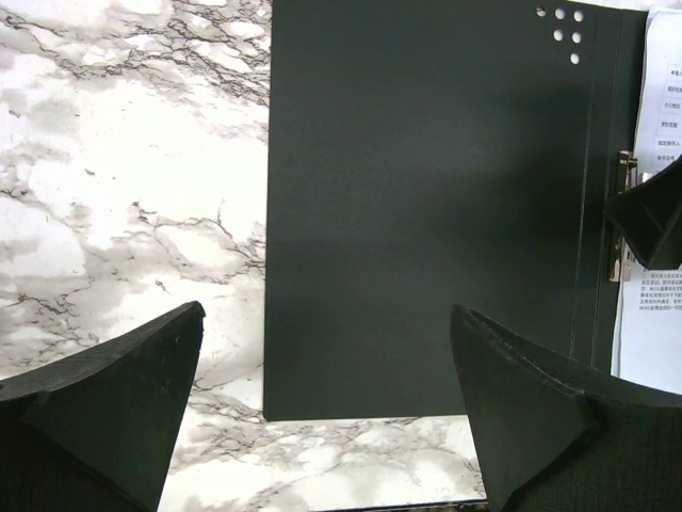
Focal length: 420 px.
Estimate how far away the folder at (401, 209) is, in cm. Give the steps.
Actual size ≈ 25.2 cm
Edges: (267, 206), (603, 215)
Size in pixels = √((603 - 267)² + (215 - 206)²) = 336 px
Depth = focal length · actual size / size in pixels = 420 · 25.2 / 336 = 31.5 cm
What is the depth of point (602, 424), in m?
0.062
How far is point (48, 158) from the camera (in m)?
0.259
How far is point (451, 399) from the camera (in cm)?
31.2
